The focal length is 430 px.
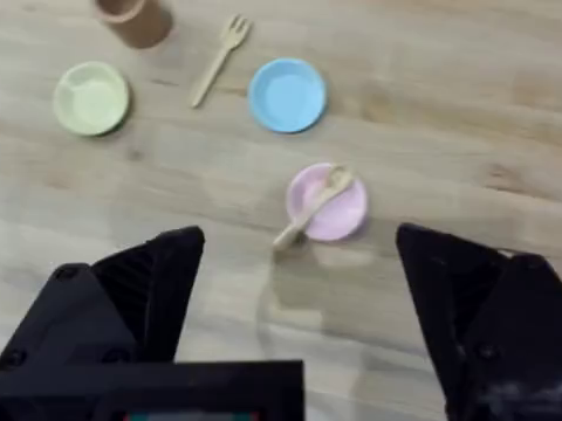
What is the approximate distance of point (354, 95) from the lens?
443 mm

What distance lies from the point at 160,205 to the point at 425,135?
11.19 inches

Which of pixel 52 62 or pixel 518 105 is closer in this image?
pixel 518 105

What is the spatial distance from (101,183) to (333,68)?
0.899ft

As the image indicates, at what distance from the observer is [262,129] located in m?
0.45

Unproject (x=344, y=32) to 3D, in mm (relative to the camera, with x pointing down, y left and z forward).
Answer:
(-190, -68, 449)

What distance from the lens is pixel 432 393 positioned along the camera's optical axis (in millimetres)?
418

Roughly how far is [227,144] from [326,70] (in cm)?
12.9

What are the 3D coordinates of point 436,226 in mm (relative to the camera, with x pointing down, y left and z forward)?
(16, -157, 427)

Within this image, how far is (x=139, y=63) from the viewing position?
46.8 cm

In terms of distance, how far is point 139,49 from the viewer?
1.539ft

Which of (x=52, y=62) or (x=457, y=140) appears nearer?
(x=457, y=140)

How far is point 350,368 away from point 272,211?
0.18 m

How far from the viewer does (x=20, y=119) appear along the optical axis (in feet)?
1.56

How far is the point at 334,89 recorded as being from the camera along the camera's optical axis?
446mm

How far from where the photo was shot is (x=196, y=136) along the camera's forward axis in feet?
1.50

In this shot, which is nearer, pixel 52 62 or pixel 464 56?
pixel 464 56

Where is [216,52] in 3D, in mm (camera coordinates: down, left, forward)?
(-170, 69, 460)

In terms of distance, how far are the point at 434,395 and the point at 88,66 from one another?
0.49 m

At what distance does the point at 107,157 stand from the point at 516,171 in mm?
426

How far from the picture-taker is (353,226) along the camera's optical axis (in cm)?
42.4
